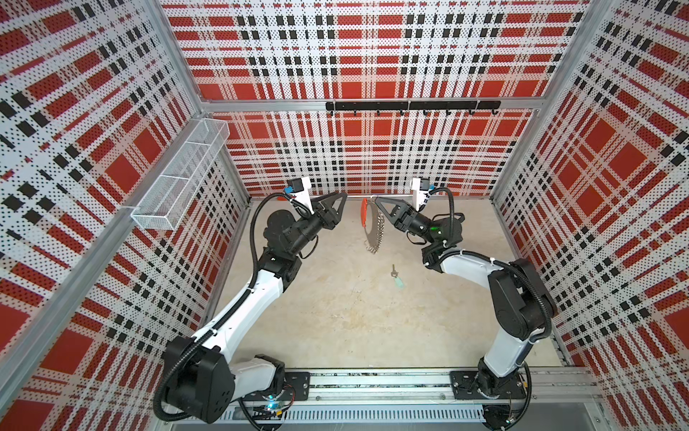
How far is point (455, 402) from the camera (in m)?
0.726
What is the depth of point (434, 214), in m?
0.696
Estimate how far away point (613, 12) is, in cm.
69.8
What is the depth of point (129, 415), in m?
0.642
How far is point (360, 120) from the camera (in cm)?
99.7
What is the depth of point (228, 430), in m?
0.690
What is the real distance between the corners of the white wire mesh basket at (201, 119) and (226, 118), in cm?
8.0
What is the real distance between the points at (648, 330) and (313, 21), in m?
1.160
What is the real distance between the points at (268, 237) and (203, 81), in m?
0.684
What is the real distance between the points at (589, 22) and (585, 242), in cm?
61.9
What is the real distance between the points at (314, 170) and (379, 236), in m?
0.606
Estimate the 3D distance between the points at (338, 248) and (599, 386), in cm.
90.2
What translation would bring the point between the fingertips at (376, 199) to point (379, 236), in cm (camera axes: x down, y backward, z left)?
10.2, -1.9, -0.9
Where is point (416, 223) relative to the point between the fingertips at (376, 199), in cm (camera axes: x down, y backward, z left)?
6.4, 0.8, -10.5
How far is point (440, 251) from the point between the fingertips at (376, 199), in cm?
21.8
